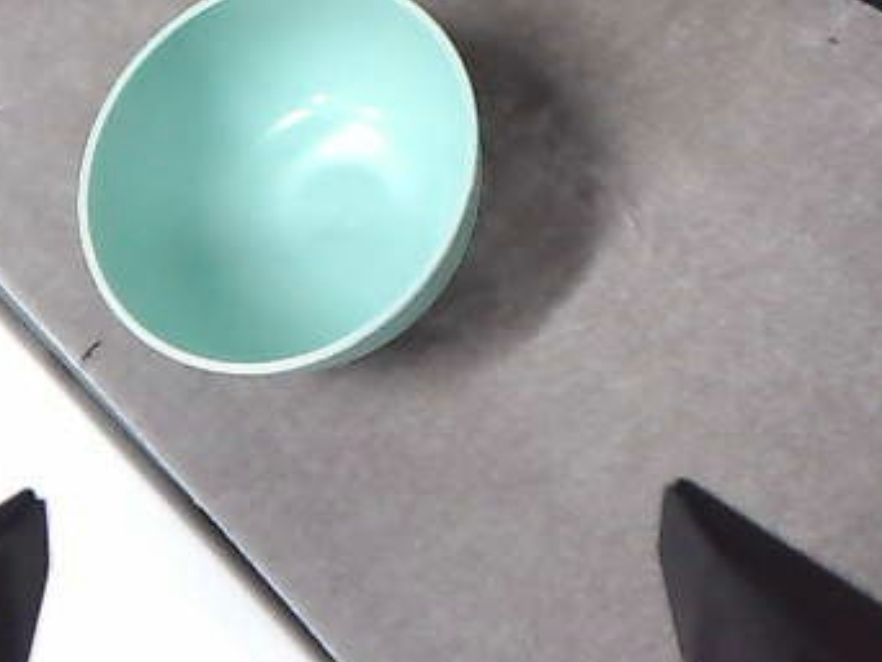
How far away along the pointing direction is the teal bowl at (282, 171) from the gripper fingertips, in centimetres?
roughly 25.7cm
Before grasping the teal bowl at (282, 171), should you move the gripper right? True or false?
false
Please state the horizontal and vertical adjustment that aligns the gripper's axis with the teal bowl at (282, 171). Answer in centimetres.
left 2.3cm, then down 4.3cm
